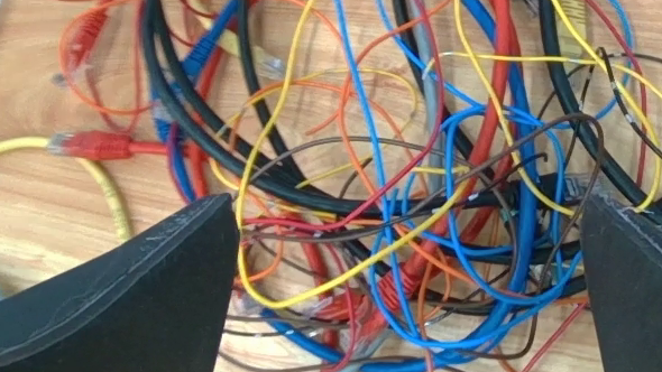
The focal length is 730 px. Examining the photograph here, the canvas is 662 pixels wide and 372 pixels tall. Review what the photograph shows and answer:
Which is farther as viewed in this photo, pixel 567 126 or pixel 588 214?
pixel 567 126

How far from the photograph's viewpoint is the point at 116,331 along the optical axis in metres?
0.096

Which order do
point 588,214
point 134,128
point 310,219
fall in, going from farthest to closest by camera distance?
point 134,128, point 310,219, point 588,214

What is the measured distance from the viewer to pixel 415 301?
28.9 centimetres

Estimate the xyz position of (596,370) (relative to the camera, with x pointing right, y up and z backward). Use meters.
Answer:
(0.106, -0.073, -0.282)

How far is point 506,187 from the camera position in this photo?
28.8cm

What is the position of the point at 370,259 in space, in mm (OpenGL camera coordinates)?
(16, -28, -283)

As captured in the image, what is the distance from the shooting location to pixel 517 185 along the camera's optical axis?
285 mm

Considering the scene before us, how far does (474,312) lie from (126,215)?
0.185m

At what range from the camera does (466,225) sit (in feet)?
0.999

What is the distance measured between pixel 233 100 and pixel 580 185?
0.173 meters

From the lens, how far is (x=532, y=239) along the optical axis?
279 millimetres

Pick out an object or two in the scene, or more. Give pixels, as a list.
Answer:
- cables [467, 92]

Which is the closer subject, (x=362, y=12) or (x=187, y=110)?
(x=187, y=110)

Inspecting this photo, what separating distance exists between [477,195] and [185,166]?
14.7 cm

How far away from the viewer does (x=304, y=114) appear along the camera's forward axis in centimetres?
34.8

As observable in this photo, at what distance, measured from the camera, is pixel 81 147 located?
1.241ft

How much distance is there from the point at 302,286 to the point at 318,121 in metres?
0.077
